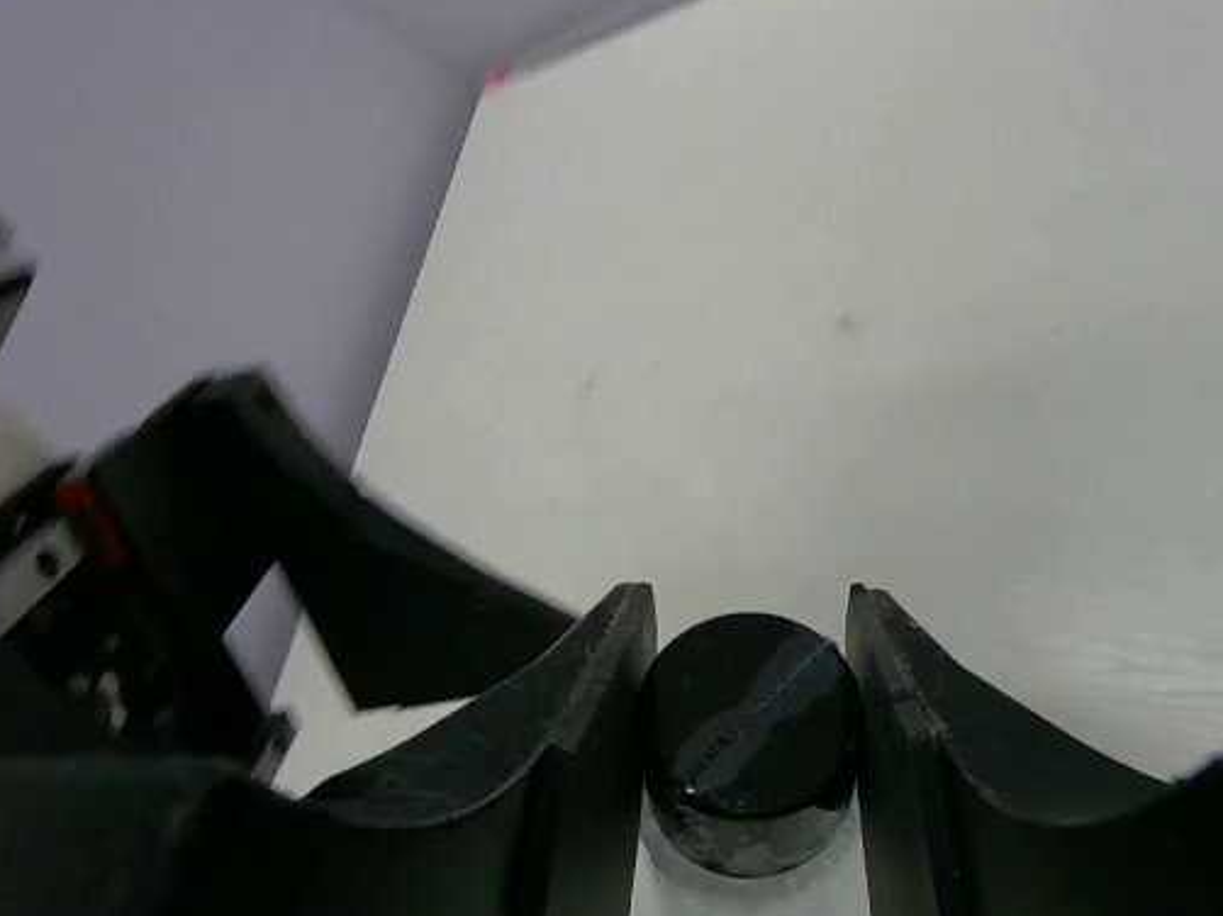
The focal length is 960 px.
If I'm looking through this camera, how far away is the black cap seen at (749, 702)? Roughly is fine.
123mm
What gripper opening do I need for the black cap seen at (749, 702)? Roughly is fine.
26mm
